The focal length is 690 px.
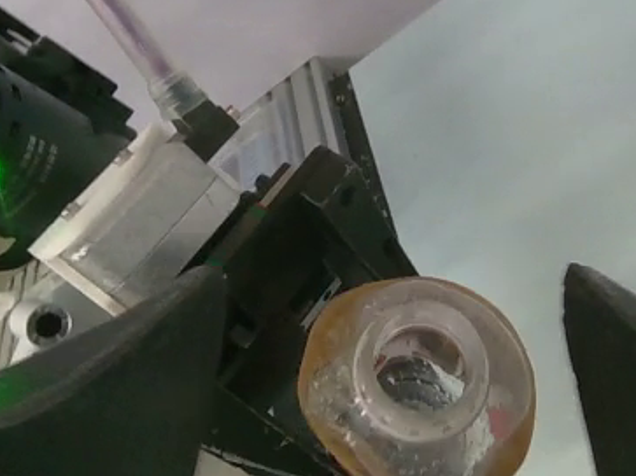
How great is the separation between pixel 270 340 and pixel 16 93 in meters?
0.13

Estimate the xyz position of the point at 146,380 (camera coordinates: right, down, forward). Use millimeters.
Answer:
(-25, 21, 106)

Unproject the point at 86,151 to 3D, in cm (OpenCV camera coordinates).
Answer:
(-8.5, -3.3, 26.5)

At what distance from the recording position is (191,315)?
0.13 m

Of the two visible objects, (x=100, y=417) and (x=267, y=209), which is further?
(x=267, y=209)

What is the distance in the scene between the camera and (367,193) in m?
0.26

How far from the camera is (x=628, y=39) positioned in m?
0.51

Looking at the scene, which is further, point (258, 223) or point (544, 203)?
point (544, 203)

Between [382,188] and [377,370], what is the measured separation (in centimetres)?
45.8

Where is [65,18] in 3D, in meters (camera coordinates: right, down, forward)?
(-0.259, -0.228, 0.728)

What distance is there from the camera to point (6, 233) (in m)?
0.26

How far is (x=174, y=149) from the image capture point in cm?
18.8

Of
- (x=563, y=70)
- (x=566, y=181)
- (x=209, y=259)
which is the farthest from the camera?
(x=563, y=70)

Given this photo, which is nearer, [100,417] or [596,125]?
[100,417]

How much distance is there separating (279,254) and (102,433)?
166 millimetres

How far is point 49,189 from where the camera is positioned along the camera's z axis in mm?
253

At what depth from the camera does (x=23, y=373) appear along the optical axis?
9.3 centimetres

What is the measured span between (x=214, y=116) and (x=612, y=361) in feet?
0.42

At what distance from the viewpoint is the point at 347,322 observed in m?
0.18

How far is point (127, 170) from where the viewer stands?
0.18 metres

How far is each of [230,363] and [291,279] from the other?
1.51 inches

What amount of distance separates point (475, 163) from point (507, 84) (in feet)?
0.26

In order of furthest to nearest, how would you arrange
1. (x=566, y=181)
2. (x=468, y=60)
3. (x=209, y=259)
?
(x=468, y=60), (x=566, y=181), (x=209, y=259)
